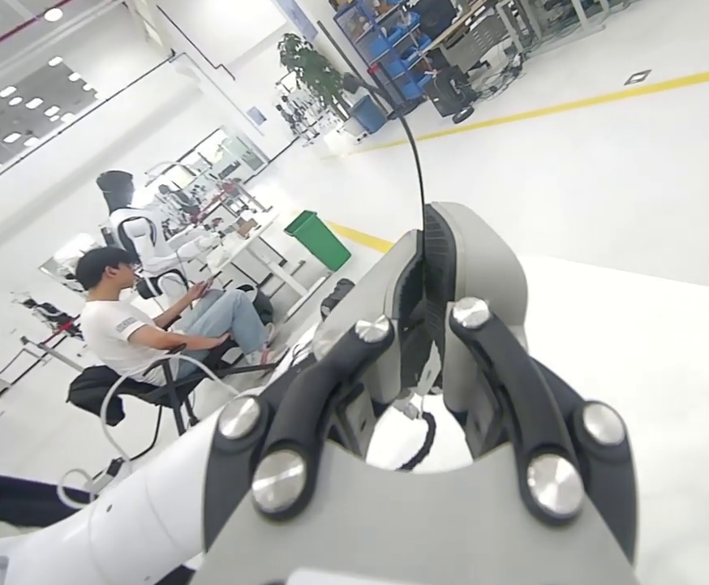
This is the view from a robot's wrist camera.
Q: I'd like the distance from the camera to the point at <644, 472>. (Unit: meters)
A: 0.33
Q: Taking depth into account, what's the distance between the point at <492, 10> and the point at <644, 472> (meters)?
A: 4.52
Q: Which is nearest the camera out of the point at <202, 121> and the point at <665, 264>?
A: point at <665, 264>
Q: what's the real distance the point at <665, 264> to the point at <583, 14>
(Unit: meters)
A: 2.94
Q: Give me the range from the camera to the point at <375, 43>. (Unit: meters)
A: 4.77
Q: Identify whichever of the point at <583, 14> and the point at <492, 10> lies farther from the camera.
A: point at <492, 10>
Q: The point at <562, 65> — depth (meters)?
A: 2.54
